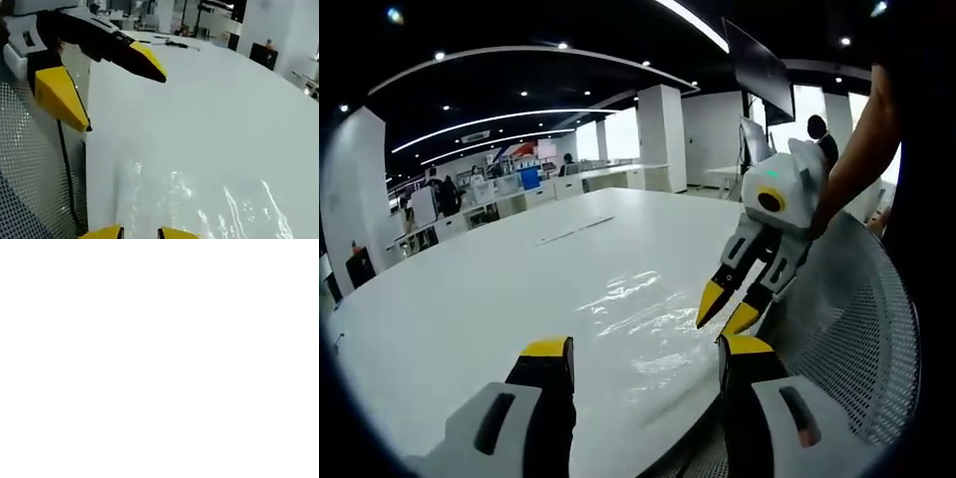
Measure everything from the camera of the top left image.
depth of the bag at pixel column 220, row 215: 189 millimetres
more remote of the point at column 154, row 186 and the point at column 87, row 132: the point at column 87, row 132
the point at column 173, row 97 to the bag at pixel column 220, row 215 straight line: 290 millimetres
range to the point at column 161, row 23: 5824 millimetres
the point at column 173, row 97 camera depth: 430 millimetres
